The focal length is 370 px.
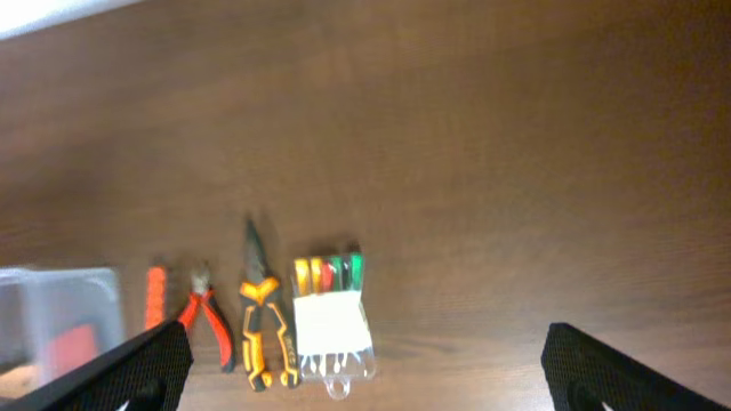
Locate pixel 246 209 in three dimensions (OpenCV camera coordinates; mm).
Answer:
(-118, 6, 378)

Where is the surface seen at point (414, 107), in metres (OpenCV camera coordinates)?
(0.050, -0.092, 0.355)

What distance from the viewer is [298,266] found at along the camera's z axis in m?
0.352

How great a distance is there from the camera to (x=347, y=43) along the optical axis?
370mm

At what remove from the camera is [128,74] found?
0.411 metres

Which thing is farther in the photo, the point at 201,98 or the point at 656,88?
the point at 201,98

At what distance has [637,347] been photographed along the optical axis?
311 mm

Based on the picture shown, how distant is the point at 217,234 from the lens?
0.382 metres

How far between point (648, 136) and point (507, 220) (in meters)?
0.139

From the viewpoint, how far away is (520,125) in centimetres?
33.8

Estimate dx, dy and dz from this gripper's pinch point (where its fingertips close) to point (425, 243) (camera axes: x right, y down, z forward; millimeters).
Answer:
(59, 2, 251)

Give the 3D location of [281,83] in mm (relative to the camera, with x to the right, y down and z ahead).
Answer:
(-83, -123, 379)

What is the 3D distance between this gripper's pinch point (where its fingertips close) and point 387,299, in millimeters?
261

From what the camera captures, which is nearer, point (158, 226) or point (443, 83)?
point (443, 83)

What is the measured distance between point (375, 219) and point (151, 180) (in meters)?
0.247

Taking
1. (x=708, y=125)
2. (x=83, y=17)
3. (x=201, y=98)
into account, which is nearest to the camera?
(x=708, y=125)

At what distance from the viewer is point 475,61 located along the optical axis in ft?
1.141

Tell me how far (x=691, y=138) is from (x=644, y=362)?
0.195 m

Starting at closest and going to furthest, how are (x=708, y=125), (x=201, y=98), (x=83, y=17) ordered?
(x=708, y=125), (x=201, y=98), (x=83, y=17)

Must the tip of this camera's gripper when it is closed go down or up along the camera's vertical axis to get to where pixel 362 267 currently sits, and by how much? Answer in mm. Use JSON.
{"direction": "down", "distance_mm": 25}

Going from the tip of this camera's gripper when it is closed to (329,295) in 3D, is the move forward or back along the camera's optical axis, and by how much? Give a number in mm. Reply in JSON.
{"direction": "forward", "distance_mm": 243}

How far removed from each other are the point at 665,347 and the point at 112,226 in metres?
0.545

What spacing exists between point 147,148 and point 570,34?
1.440 ft

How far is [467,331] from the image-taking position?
0.335 m

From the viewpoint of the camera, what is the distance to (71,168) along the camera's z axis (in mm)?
417

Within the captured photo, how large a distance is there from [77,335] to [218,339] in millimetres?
174
